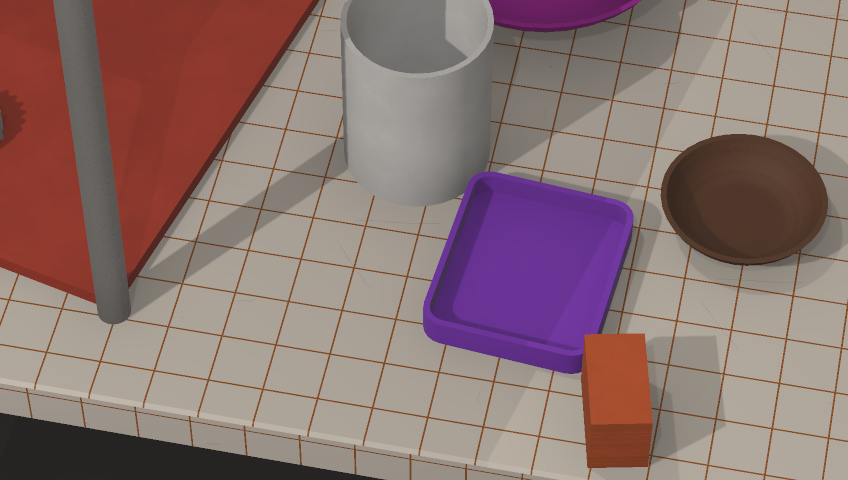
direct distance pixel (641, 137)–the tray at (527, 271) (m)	0.11
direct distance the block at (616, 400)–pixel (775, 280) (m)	0.14
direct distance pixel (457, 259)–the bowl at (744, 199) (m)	0.15
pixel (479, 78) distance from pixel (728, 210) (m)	0.15
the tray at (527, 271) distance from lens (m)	1.46
